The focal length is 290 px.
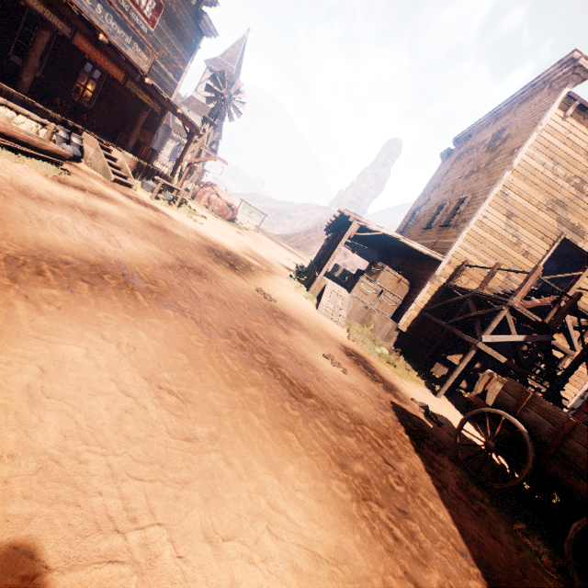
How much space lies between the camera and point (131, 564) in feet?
4.47

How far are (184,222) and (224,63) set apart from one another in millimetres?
34339

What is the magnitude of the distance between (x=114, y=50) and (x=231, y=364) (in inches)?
469

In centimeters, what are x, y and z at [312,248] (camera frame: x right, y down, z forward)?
(372, -897, 5800)

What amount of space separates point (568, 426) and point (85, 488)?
18.2 ft

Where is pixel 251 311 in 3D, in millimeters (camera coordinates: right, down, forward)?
(-862, 362, 5934)

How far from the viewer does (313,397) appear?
4035 mm

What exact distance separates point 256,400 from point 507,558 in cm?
323

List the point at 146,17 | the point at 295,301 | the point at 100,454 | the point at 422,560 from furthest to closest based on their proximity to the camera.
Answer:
the point at 146,17 → the point at 295,301 → the point at 422,560 → the point at 100,454

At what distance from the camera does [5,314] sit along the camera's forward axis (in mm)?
2291

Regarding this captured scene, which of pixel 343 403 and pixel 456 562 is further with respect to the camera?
pixel 343 403

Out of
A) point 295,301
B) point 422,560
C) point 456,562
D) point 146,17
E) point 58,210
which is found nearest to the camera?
point 422,560

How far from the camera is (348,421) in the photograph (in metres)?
3.99

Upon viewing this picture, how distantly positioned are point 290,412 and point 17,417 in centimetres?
238

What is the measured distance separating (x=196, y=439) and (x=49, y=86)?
13.9m

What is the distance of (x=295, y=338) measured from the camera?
5992 millimetres

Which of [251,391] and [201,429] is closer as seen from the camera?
[201,429]

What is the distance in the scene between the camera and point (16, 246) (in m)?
3.23

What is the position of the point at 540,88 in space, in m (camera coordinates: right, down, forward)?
(10.37, -8.63, 12.36)

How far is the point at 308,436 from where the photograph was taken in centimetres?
313

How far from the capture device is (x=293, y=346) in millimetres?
5434

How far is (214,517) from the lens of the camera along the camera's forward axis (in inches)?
70.4

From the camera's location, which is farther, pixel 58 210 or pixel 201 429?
pixel 58 210
